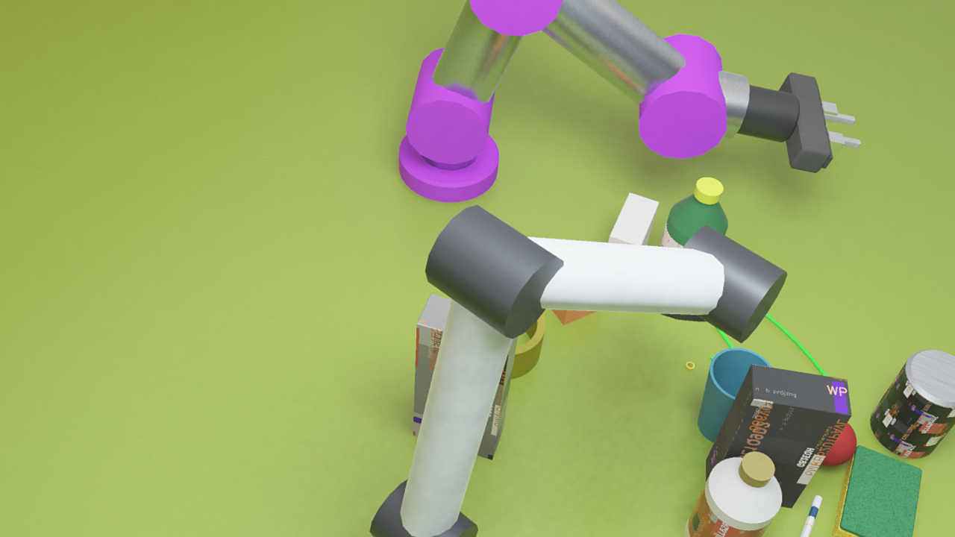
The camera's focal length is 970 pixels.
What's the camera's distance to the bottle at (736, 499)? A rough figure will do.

35in

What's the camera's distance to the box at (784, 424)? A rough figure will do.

36in

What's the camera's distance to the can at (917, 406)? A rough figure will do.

40in

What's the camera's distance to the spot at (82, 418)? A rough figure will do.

41in

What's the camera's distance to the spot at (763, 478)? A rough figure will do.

35in

